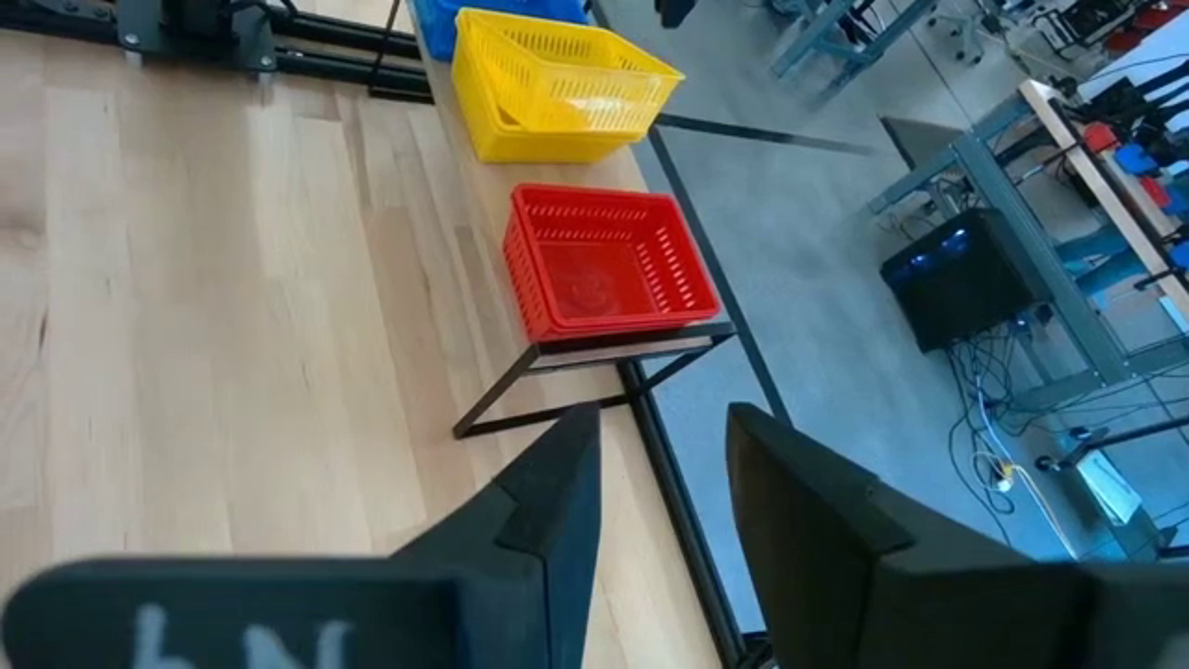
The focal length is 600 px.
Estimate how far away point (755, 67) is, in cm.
310.3
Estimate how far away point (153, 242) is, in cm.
48.8
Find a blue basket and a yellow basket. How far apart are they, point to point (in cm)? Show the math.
Blue basket: at (435, 28), depth ≈ 52.4 cm
Yellow basket: at (571, 80), depth ≈ 48.3 cm
Offset across the image ≈ 13.7 cm
Depth offset = 52.4 - 48.3 = 4.1 cm
Total distance = √(offset across the image² + depth offset²) = √(13.7² + 4.1²) = 14.3 cm
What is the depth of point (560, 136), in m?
0.50
